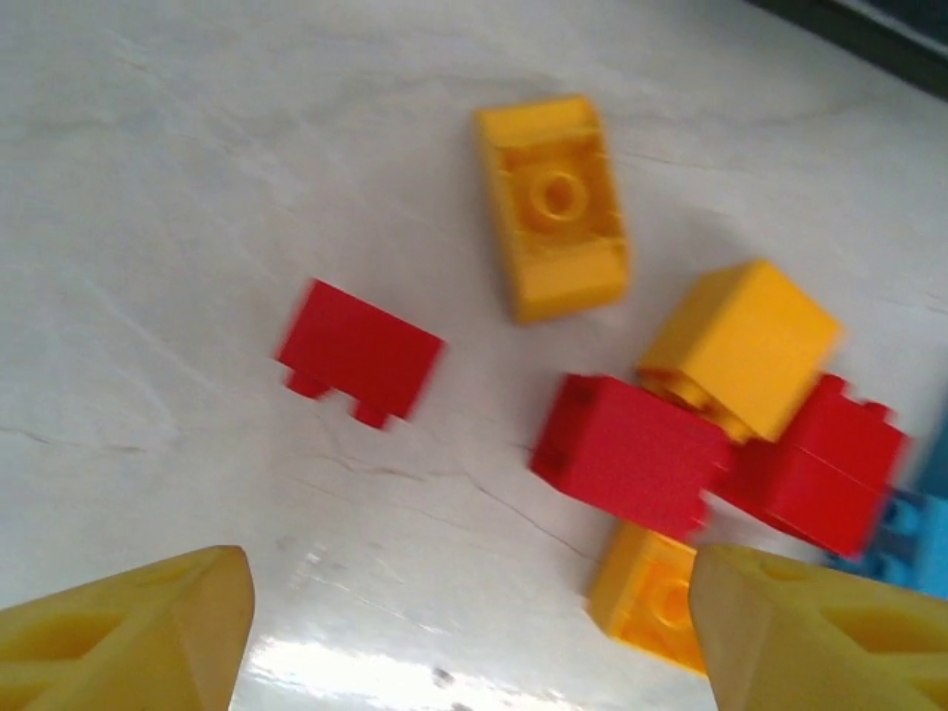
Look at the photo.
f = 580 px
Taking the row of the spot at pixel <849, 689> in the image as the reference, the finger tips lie above it.
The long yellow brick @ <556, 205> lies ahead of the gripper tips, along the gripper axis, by 3.7 in.
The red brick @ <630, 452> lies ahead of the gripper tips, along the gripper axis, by 2.1 in.
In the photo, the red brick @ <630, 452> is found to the right of the gripper.
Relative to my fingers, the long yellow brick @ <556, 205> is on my right.
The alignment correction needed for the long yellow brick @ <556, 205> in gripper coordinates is 1.0 in right and 1.6 in up.
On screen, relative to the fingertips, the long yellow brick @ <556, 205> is higher.
